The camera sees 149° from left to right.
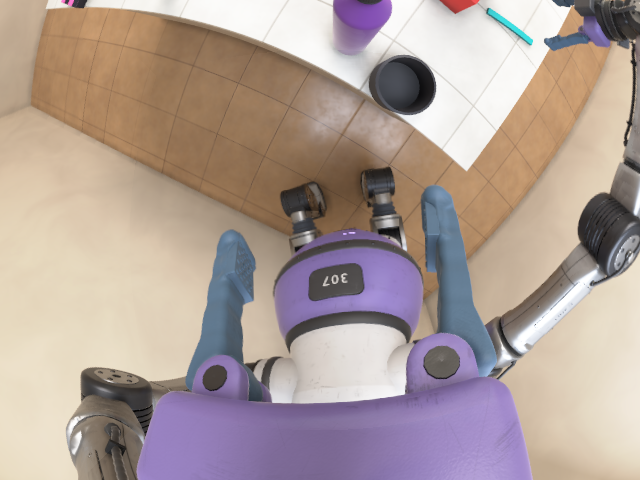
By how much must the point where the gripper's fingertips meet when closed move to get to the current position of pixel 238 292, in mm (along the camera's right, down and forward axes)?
(-46, 33, -23)

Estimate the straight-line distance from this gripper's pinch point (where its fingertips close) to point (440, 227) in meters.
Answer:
0.06

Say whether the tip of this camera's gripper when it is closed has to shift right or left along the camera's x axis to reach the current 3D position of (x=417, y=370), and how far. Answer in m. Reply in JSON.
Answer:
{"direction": "right", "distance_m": 0.017}

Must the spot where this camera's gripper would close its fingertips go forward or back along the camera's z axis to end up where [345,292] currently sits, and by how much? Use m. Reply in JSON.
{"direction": "forward", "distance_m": 0.327}

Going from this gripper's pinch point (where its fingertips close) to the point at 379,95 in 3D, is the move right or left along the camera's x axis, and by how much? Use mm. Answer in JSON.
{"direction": "right", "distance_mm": 93}

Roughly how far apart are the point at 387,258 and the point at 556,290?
36.1cm

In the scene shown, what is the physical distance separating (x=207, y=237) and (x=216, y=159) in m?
0.45

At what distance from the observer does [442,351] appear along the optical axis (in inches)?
1.97

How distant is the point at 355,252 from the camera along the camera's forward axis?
53.8cm

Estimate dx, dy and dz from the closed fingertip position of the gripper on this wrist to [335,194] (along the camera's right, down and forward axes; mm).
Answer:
(81, -248, 1205)

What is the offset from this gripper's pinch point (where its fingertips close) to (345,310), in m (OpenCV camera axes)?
(0.042, 0.140, 0.307)

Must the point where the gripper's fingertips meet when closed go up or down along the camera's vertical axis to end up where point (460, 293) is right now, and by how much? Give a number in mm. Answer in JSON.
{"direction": "down", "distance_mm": 24}

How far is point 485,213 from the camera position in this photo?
4.391 ft

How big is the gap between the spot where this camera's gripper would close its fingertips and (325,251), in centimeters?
42.6

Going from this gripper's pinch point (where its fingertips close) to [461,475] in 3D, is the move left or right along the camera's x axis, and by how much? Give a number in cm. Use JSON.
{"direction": "right", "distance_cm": 1.6}

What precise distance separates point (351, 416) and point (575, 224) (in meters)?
1.62

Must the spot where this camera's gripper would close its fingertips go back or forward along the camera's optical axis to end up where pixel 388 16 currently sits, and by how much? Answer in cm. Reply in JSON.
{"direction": "forward", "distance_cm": 3.7}

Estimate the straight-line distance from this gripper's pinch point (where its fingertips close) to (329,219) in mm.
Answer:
1307

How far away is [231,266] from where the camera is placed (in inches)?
4.36

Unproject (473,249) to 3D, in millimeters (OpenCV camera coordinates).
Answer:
(1109, 69, 1508)
